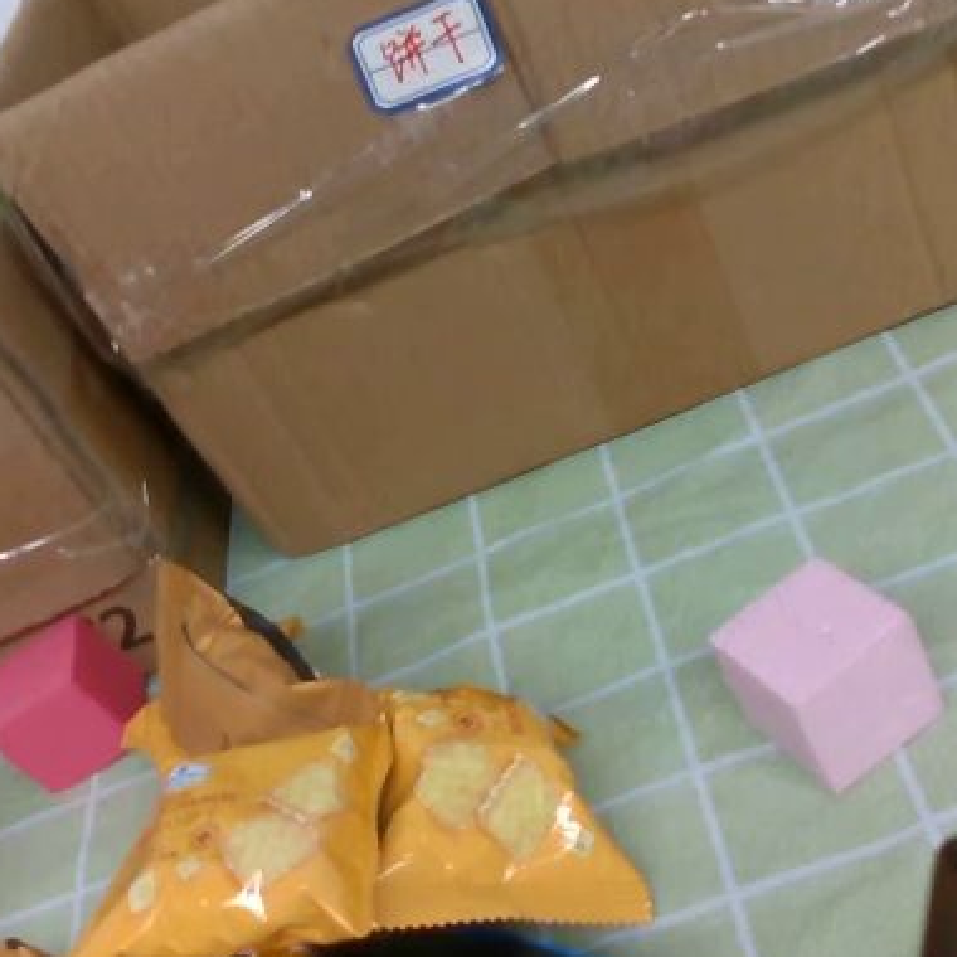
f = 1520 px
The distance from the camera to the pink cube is 36.5 centimetres.
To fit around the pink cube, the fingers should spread 4.8 centimetres.
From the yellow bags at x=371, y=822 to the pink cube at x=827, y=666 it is 11.5 centimetres.
